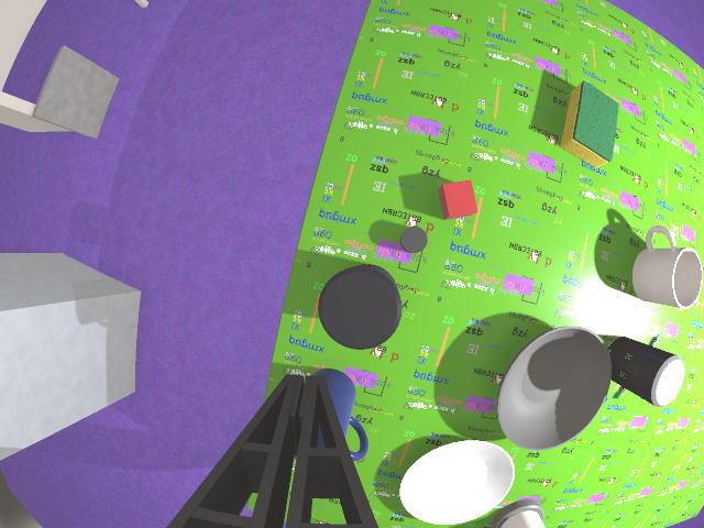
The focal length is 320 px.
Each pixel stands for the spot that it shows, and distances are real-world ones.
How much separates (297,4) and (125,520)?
341.7 centimetres

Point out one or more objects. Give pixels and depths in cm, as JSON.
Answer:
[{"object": "plate", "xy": [457, 482], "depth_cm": 36.9}, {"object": "cap", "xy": [414, 240], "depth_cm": 35.0}, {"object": "can", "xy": [360, 307], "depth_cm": 27.2}, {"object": "bowl", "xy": [553, 387], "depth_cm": 35.2}, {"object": "mug", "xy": [660, 273], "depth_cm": 27.6}, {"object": "block", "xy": [458, 199], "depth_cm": 33.4}]

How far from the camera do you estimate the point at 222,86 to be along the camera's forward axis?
118.4cm

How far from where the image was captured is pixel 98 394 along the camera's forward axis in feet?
3.304

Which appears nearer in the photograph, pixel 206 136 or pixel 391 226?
pixel 391 226

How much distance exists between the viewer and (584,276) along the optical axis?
0.348m

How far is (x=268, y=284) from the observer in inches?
46.26

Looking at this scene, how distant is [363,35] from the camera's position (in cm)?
37.3

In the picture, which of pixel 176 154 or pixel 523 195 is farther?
pixel 176 154

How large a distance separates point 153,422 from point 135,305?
2.056ft

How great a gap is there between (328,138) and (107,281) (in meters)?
1.410

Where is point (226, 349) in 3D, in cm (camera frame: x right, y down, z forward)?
(-51.5, 34.8, 120.4)

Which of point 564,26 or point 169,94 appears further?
point 169,94

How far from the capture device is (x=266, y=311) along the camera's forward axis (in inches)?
46.41

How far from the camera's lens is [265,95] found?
1.161 m

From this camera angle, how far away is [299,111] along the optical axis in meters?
1.147

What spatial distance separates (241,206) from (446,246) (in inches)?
39.28

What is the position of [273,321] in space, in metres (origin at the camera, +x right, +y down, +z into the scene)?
(-0.299, 0.220, 1.177)
